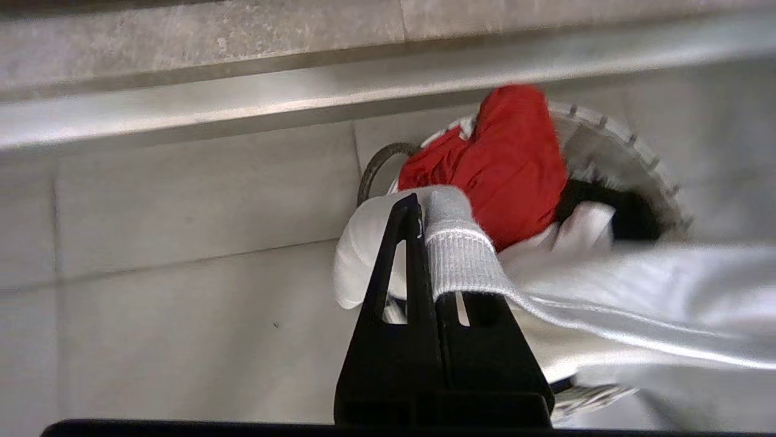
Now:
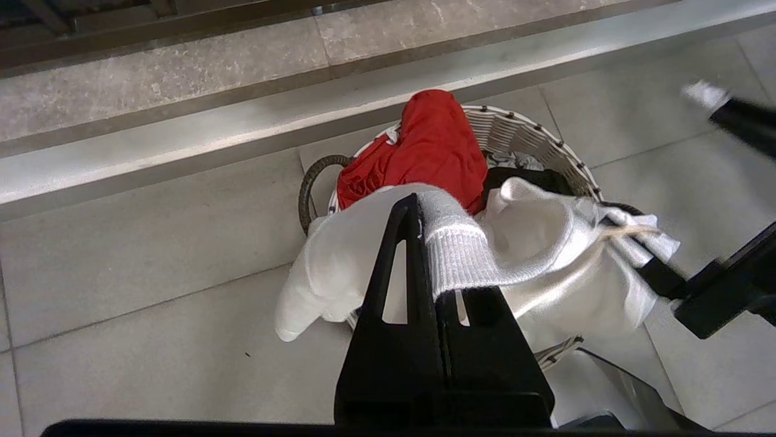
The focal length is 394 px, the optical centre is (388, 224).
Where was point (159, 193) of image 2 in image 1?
[210, 150]
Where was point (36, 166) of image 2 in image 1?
[97, 108]
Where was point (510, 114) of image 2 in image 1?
[603, 119]
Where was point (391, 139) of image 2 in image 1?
[465, 134]
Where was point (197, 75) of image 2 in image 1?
[265, 34]
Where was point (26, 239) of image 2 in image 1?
[81, 177]
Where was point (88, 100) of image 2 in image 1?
[153, 48]
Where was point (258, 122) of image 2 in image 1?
[319, 90]
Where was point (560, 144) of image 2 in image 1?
[653, 164]
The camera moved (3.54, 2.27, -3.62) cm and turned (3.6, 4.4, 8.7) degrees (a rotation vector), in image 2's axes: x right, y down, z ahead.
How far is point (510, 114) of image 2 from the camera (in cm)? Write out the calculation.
In image 1: (603, 119)
Lens distortion: small
Without the rotation = (603, 119) rotated by (-3.6, -4.4, -8.7) degrees = (547, 121)
Shift in x = 547 - 510 = 37 px
Pixels from centre = 547 - 388 = 159 px
Depth = (focal length * move right - pixels from centre * move ahead) / shift = (394 * 3.54 - 159 * (-3.62)) / 37 = (1394.76 - (-575.58)) / 37 = 1970.34 / 37 = 53.3 cm
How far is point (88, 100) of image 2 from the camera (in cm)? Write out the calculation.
In image 1: (153, 48)
Lens distortion: small
Without the rotation = (153, 48) rotated by (-3.6, -4.4, -8.7) degrees = (93, 109)
Shift in y = 109 - 100 = 9 px, too small to triangulate
Depth by eye ≈ 56.7 cm
